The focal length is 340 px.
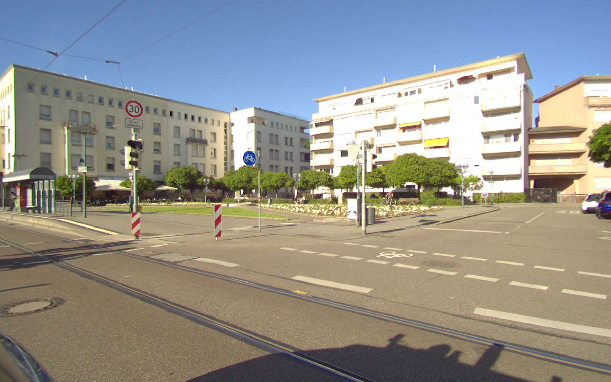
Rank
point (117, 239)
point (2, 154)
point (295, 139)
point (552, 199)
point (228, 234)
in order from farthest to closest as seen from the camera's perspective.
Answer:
point (295, 139) → point (2, 154) → point (552, 199) → point (228, 234) → point (117, 239)

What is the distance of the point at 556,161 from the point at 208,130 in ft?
190

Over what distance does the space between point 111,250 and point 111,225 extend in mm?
7295

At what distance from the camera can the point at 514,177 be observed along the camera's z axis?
4391cm

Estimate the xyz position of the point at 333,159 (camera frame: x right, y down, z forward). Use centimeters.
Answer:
(486, -551, 6053)

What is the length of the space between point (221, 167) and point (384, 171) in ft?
124

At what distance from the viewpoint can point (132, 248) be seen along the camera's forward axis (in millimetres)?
9411

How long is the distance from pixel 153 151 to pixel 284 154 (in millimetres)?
27422

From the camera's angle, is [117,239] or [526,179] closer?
[117,239]

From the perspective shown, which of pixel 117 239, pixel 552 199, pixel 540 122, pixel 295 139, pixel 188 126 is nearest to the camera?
pixel 117 239

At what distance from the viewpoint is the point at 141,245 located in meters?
10.2

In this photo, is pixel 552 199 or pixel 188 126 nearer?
pixel 552 199

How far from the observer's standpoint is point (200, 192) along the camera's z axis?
66562mm

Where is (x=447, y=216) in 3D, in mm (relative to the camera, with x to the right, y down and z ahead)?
(9573, 1641, 23199)

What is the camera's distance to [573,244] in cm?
1041

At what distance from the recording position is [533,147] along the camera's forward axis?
151 ft

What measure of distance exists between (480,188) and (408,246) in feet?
137

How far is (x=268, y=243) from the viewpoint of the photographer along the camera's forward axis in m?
10.5

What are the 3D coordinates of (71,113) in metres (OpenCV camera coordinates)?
(-34.82, -11.22, 49.22)

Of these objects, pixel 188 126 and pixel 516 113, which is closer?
pixel 516 113

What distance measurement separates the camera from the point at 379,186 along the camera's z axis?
147 ft

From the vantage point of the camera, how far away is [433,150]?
4874 centimetres

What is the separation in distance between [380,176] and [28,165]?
46.7m
